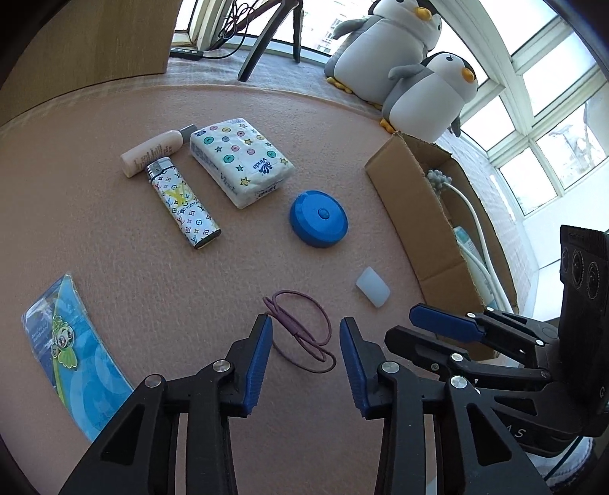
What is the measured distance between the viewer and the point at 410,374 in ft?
0.226

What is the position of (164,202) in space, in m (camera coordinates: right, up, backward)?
(-0.100, 0.040, -0.140)

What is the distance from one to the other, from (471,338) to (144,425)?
18.6cm

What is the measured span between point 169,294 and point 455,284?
232 mm

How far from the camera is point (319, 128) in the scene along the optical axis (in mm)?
261

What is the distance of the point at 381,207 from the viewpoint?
248 mm

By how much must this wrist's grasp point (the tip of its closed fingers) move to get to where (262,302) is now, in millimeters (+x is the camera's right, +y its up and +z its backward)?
(-29, 6, -22)

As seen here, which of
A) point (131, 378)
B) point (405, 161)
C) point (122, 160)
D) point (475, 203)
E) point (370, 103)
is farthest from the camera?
point (370, 103)

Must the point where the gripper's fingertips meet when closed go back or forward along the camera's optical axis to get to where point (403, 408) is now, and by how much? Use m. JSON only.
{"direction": "back", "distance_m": 0.077}

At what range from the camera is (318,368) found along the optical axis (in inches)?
5.94

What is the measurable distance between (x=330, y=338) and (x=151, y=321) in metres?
0.122

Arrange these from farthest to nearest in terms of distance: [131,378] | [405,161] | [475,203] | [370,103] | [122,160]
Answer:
[370,103] → [475,203] → [405,161] → [122,160] → [131,378]

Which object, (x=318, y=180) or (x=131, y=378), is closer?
(x=131, y=378)

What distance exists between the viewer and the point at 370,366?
0.078 m

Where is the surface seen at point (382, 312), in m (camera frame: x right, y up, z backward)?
(0.067, -0.046, -0.193)

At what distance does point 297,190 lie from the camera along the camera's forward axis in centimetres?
20.3

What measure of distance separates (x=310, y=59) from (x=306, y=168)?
1.176 feet

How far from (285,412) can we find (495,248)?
0.348 m

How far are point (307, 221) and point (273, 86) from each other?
24.5 centimetres

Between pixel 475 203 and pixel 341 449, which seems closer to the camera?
pixel 341 449

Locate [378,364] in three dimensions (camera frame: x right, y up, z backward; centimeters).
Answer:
(2.7, -3.9, -7.9)

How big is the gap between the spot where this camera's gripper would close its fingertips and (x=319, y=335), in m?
0.037

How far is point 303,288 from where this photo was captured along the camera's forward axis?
170 mm

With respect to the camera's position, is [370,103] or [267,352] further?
[370,103]

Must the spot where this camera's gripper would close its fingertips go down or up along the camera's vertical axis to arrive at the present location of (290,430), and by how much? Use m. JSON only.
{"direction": "down", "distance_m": 0.078}

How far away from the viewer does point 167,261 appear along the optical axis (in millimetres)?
133

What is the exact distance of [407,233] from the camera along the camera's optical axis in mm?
228
